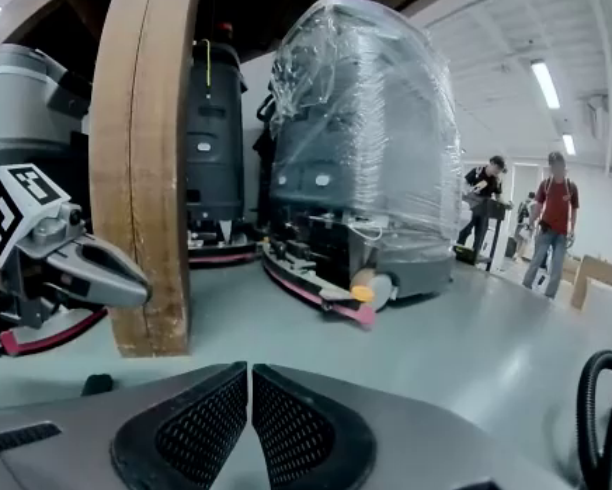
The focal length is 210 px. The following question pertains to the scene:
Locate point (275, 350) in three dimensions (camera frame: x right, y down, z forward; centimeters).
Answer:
(-6.1, 23.9, 44.4)

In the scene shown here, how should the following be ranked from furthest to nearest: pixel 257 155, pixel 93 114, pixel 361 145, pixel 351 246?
pixel 257 155 → pixel 351 246 → pixel 361 145 → pixel 93 114

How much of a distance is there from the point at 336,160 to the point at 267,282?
19.70 inches

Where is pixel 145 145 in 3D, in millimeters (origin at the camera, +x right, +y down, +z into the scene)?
(-240, -164, 253)

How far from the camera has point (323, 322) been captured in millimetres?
591

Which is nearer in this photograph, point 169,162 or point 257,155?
point 169,162

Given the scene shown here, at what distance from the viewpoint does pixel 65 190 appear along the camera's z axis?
10.97 inches

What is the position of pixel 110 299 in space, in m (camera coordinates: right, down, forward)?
(-0.172, 0.048, 0.133)

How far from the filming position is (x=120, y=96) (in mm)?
216

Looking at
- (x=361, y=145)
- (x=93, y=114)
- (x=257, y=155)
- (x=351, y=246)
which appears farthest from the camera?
(x=257, y=155)

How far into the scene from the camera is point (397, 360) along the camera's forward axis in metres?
0.47

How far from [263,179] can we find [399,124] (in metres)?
1.08

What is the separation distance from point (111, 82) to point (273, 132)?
0.63 meters

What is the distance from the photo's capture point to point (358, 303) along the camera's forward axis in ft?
1.83

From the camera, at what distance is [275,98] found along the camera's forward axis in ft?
2.48

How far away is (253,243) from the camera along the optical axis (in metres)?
1.00

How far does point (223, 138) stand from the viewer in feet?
2.70

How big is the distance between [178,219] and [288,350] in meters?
0.36

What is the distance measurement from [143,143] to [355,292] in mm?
570

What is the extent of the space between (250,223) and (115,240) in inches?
52.26

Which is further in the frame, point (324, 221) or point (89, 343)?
point (324, 221)

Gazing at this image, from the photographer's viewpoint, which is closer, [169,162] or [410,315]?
[169,162]

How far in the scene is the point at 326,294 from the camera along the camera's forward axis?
563mm
